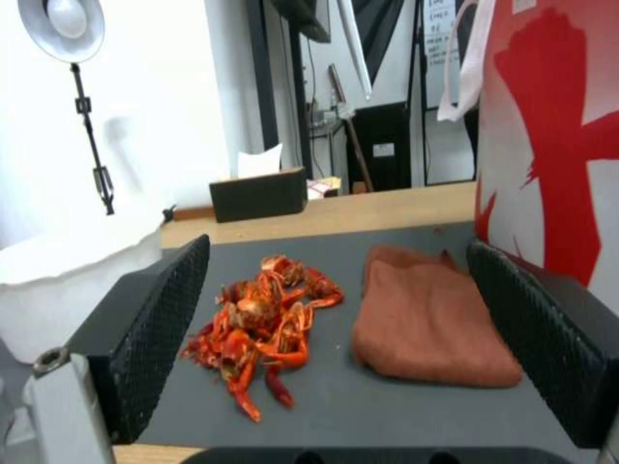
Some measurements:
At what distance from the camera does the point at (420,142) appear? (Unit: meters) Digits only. 2.587
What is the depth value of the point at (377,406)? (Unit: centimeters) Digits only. 26.4
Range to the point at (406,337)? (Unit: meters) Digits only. 0.298
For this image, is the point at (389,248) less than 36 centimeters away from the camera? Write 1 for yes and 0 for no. 0
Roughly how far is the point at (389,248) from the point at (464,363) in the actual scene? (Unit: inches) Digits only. 8.4
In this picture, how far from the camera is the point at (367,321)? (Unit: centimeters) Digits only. 31.5
